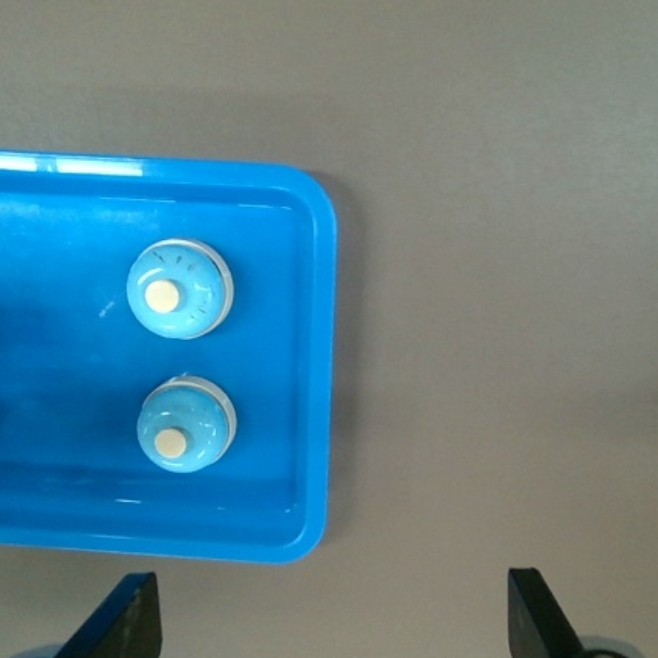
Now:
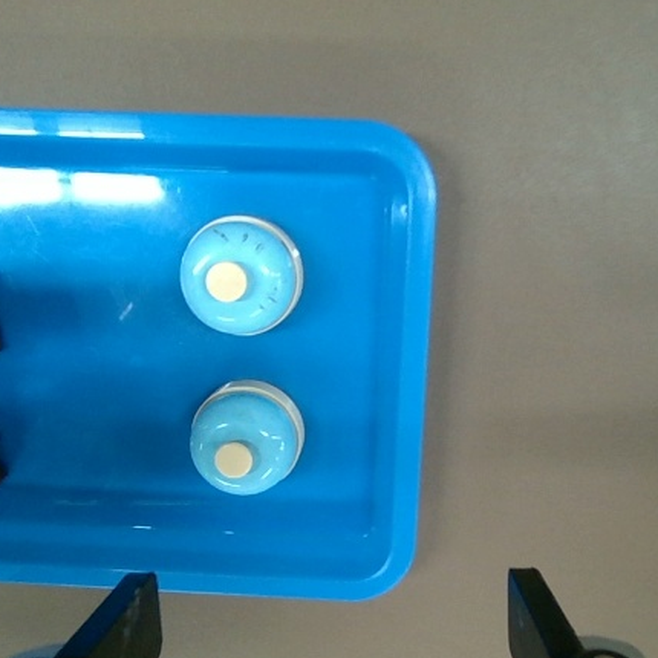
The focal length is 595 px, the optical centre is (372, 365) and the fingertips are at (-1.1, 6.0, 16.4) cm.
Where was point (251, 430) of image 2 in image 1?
[186, 419]
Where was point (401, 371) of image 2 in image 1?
[310, 370]
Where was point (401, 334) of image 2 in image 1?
[310, 340]
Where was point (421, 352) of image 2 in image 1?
[326, 355]
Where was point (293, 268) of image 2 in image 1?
[222, 283]
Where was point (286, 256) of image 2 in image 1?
[216, 273]
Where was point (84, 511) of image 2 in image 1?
[52, 485]
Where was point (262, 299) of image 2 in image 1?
[193, 310]
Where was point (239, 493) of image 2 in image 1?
[177, 471]
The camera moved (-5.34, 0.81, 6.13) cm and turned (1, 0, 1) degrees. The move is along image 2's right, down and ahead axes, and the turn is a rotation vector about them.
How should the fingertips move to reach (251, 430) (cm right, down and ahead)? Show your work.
Match in image 1: (186, 419)
Lens distortion: small
Without the rotation = (186, 419) rotated by (-1, 0, -1) degrees = (187, 433)
Disparity in x = 187 − 251 = -64 px
Pixels from centre = 187 − 372 = -185 px
Depth = (focal length × move right − pixels from centre × move ahead) / disparity = (595 × (-5.34) − (-185) × 6.13) / (-64) = (-3177.3 − (-1134.05)) / (-64) = -2043.25 / (-64) = 31.9 cm
Right of the camera = (x − centre x) × depth / focal length = (251 − 372) × 31.9 / 595 = -6.5 cm
Down from the camera = (y − centre y) × depth / focal length = (430 − 365) × 31.9 / 595 = 3.5 cm
Offset = (right, down, depth) − fingertips = (-6.5, 3.5, 31.9) − (-1.1, 6.0, 16.4) = (-5.4, -2.5, 15.5) cm
Between the fingers? no
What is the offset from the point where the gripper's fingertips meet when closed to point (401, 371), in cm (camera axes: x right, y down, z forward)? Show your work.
Match in image 1: (310, 370)
Lens distortion: small
Without the rotation = (310, 370) rotated by (-1, 0, -1) degrees = (310, 381)
Disparity in x = 310 − 401 = -91 px
Pixels from centre = 310 − 372 = -62 px
Depth = (focal length × move right − pixels from centre × move ahead) / disparity = (595 × (-5.34) − (-62) × 6.13) / (-91) = (-3177.3 − (-380.06)) / (-91) = -2797.24 / (-91) = 30.7 cm
Right of the camera = (x − centre x) × depth / focal length = (401 − 372) × 30.7 / 595 = 1.5 cm
Down from the camera = (y − centre y) × depth / focal length = (371 − 365) × 30.7 / 595 = 0.3 cm
Offset = (right, down, depth) − fingertips = (1.5, 0.3, 30.7) − (-1.1, 6.0, 16.4) = (2.6, -5.7, 14.3) cm
Between the fingers? no
